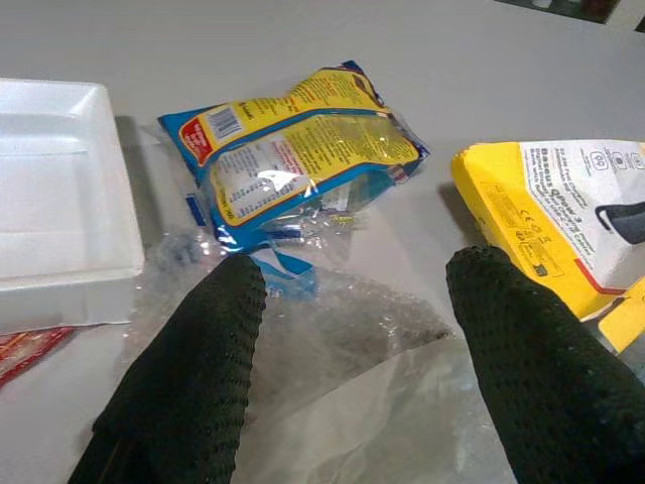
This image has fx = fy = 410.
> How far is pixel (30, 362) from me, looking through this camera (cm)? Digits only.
15.8
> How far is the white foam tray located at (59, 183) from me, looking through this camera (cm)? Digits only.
20.6
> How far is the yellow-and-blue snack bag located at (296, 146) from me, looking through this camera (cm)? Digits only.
20.7
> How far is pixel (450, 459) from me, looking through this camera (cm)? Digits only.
14.8
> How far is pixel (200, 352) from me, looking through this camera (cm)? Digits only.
6.5
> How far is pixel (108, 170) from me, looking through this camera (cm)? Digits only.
19.3
